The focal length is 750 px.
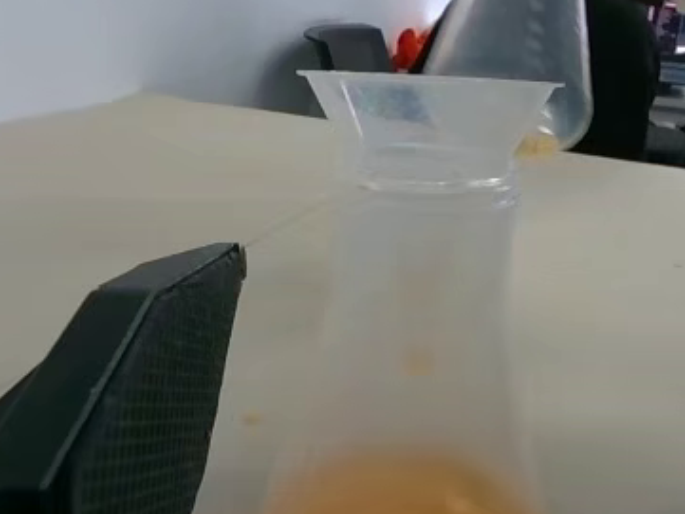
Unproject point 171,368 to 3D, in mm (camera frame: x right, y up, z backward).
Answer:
(-17, -11, -78)

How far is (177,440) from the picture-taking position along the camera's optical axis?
0.080 m

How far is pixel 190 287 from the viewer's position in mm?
84

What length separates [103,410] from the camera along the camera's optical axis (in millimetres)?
65

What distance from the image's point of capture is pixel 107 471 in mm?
66

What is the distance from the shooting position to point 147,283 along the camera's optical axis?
0.264 ft

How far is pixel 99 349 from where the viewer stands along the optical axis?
70 millimetres

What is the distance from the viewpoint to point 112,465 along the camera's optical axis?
6.7 cm

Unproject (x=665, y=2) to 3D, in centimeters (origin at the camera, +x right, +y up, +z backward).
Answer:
(13.8, 11.0, -30.3)

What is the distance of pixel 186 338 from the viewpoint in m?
0.082

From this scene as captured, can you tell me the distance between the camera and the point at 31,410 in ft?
0.214

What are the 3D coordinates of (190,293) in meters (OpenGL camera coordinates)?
(-0.016, -0.004, -0.084)
